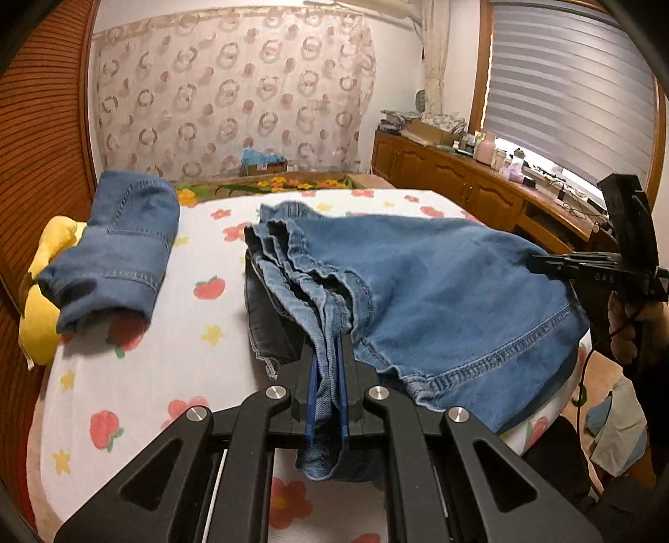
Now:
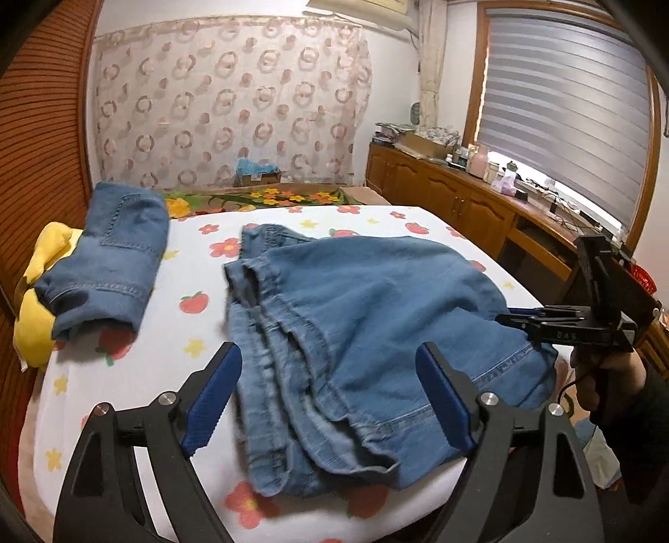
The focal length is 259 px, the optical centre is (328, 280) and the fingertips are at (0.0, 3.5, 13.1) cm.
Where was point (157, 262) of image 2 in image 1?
[167, 249]
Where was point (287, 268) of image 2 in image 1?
[312, 237]
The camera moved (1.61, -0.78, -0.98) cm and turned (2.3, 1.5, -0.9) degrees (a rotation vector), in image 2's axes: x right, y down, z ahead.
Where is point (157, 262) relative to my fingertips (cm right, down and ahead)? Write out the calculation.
Same point in image 1: (167, 249)
Lens distortion: too large to triangulate
Depth: about 26.2 cm
Right of the camera: about -20.6 cm
Down from the camera: about -2.2 cm
Offset = (right, down, depth) - fingertips = (-20.6, -2.2, 26.2) - (0.0, 3.5, 13.1) = (-20.6, -5.7, 13.1) cm
Between the fingers? no
